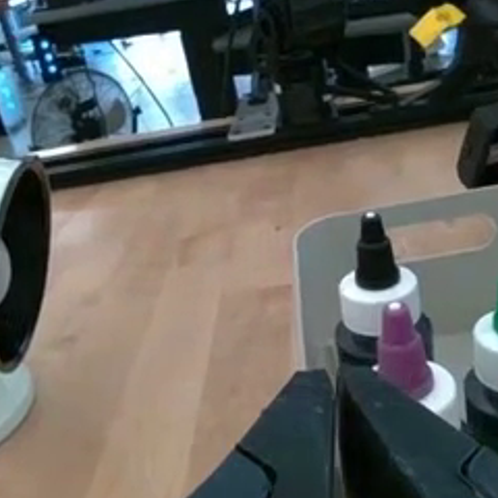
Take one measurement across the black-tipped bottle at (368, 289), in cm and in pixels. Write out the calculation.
Actual size ≈ 2.7 cm
Edge pixels: (339, 289), (418, 289)
Apparent size = 418 − 339 = 79 px
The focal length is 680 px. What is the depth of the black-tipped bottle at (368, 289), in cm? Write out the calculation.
Depth = focal length × actual size ÷ apparent size = 680 × 2.7 ÷ 79 = 23.2 cm
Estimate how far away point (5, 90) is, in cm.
446.2
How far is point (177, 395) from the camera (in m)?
0.366
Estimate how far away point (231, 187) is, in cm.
64.2
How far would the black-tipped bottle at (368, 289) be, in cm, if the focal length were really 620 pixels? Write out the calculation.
Depth = focal length × actual size ÷ apparent size = 620 × 2.7 ÷ 79 = 21.2 cm
